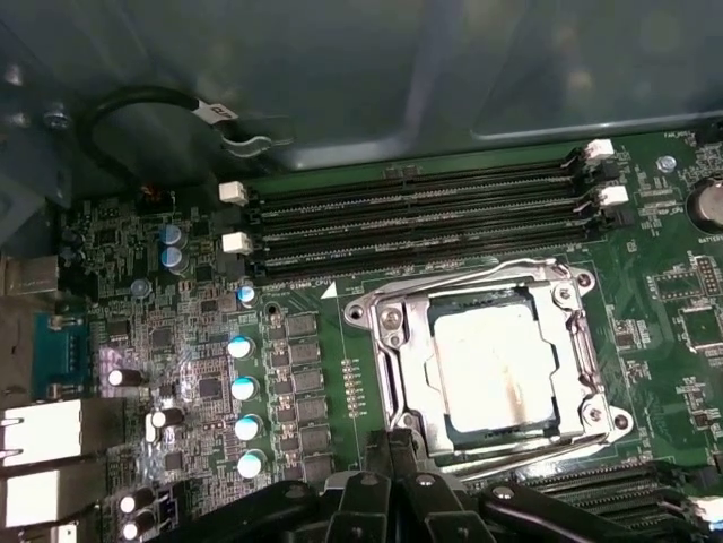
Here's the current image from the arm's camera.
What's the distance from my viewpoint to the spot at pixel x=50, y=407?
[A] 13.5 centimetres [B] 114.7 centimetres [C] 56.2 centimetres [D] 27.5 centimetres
[A]

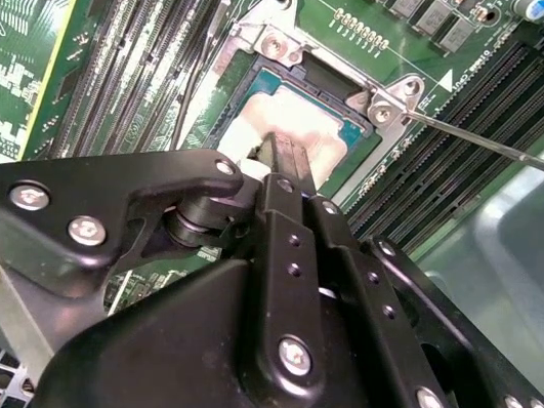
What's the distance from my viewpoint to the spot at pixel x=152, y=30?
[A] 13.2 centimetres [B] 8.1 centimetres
[A]

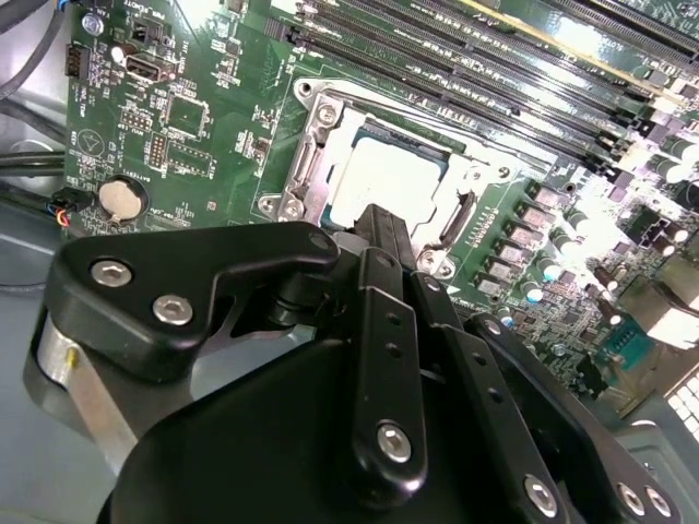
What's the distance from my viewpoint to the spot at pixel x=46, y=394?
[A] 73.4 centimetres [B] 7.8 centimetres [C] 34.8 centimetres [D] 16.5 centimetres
[B]

